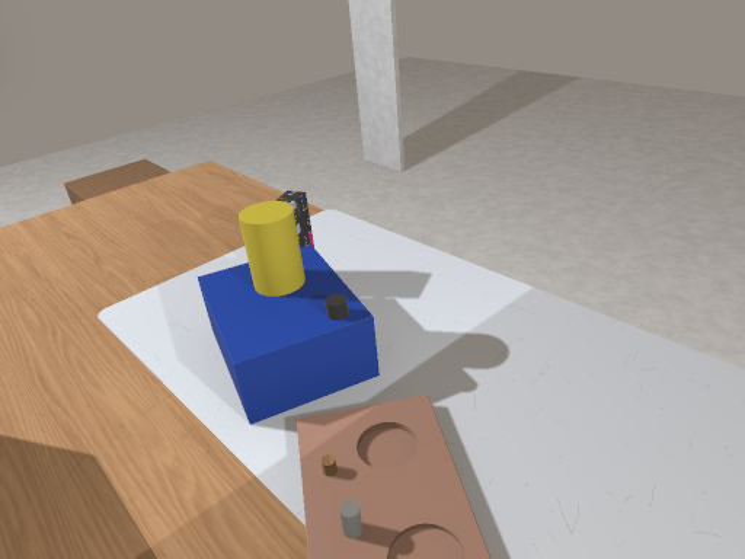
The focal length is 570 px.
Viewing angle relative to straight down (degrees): 59
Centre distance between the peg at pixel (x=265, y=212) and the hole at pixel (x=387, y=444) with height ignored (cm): 17
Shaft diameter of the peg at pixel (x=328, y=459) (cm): 1
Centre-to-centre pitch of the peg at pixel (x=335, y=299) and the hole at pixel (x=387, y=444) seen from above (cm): 10
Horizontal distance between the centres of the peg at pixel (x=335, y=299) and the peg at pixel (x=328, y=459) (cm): 11
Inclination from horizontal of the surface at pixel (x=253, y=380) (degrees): 90
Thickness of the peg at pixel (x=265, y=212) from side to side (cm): 4
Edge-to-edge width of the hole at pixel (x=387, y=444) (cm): 4
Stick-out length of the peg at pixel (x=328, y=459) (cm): 1
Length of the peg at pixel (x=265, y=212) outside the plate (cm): 7
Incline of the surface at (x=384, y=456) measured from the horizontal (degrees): 0
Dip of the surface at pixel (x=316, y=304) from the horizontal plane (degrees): 0
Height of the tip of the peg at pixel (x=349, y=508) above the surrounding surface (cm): 2
